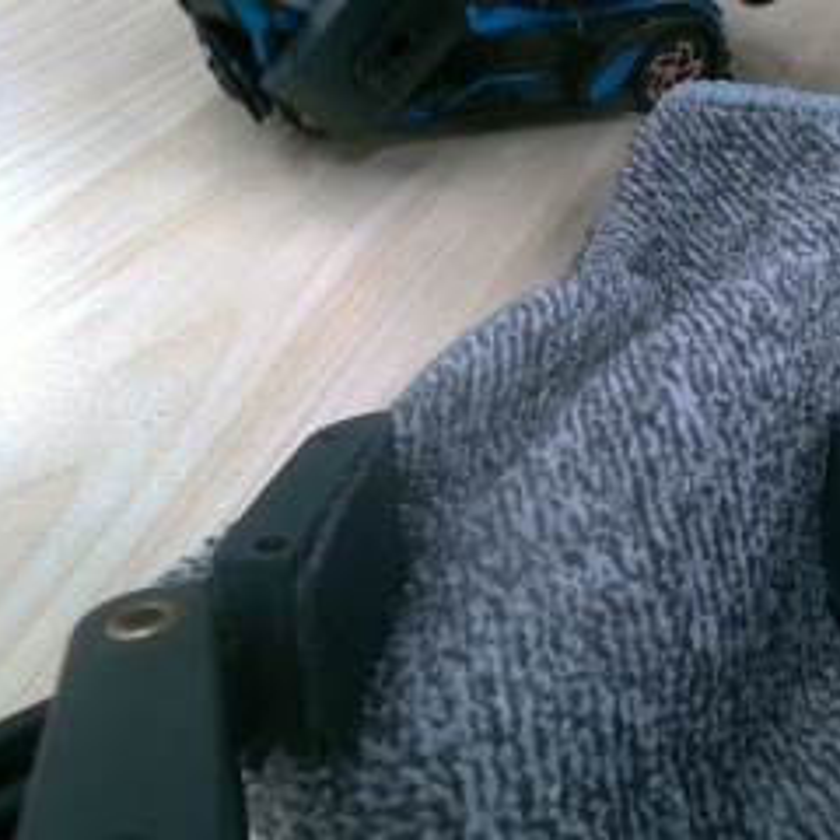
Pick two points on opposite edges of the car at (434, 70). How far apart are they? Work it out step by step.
Real size ≈ 12.6 cm
Endpoints: (215, 70), (722, 70)
Size in the image = 722 - 215 = 507 px
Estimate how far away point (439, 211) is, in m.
0.17
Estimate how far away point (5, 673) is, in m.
0.10
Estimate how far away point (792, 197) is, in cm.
12.2
